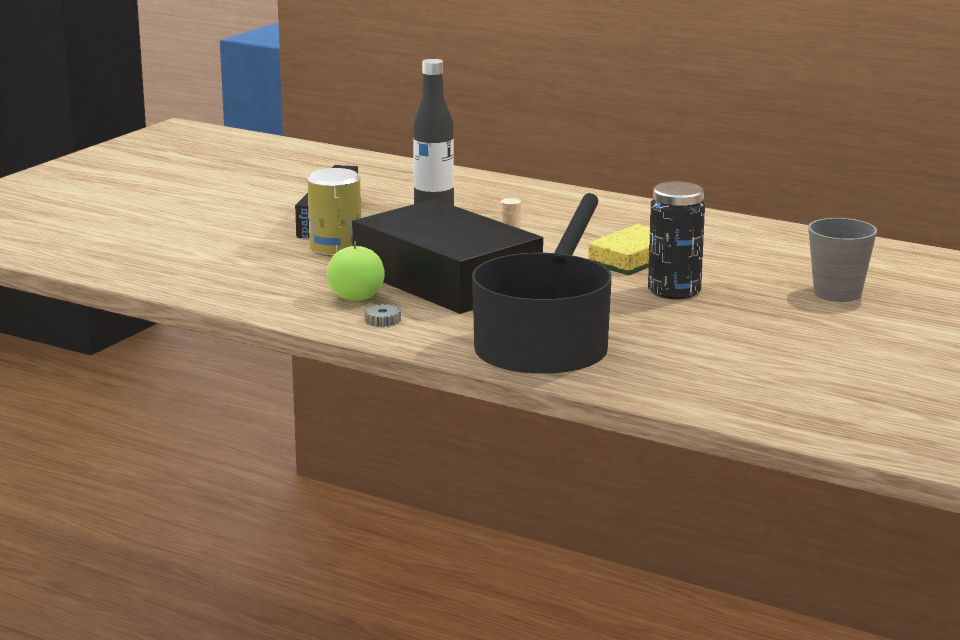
Operator: In this picture, how far from the camera is the spot at pixel column 523, row 237? Tell me briefly.
Robot: Maybe 2.46 metres.
Operator: From the camera, how far is the spot at pixel column 662, row 404? Answer in a sentence.
Robot: It's roughly 2.13 metres from the lens.
Operator: Which one is more in the foreground, the sponge @ column 622, row 250 or the pot @ column 543, row 322? Tell me briefly.
Robot: The pot, it seems.
Operator: Distance of the cup @ column 840, row 257 from the lens? Answer in a sentence.
Robot: It's 2.41 metres away.
Operator: In this image, is the jar @ column 676, row 240 over 2 metres away from the camera?
Robot: Yep.
Operator: how far the spot at pixel column 82, row 520 from the jar @ column 676, row 240
Tell me briefly.
Robot: roughly 1.74 metres
Operator: How far away does the spot at pixel column 855, row 291 sit from the point where this was shot? Answer in a sentence.
Robot: The camera is 2.43 metres from the spot at pixel column 855, row 291.
